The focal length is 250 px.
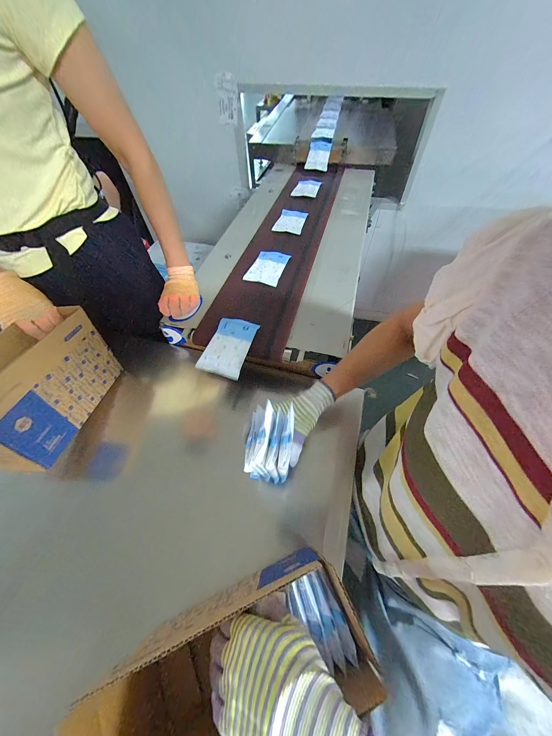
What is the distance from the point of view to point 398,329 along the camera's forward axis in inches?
16.65

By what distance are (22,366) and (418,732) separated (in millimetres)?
725

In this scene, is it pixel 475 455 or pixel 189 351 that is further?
pixel 189 351

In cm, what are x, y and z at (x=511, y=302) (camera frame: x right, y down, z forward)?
(17.1, -4.7, 18.2)

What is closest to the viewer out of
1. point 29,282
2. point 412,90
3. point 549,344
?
point 549,344

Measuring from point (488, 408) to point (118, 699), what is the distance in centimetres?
44.5

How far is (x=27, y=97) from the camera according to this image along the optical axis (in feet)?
1.19

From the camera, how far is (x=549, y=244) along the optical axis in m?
0.17

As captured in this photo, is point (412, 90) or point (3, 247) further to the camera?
point (412, 90)

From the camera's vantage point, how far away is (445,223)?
4.327 feet

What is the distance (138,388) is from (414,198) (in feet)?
4.51

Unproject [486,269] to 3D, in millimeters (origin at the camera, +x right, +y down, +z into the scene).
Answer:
(168, -79, 201)

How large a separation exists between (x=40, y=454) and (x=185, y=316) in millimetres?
353

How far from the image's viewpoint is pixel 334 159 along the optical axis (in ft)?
3.21

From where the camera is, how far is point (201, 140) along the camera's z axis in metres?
1.18

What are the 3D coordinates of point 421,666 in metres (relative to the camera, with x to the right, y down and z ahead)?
(0.199, 0.408, 0.344)

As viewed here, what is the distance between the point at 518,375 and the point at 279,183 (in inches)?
44.34

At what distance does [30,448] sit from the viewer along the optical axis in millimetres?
396

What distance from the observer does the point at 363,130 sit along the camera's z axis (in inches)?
47.26

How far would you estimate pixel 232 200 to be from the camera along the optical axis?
1303mm

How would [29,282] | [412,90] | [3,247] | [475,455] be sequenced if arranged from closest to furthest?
[475,455]
[3,247]
[29,282]
[412,90]

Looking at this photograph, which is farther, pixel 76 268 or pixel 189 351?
pixel 189 351

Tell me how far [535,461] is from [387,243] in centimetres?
153.6
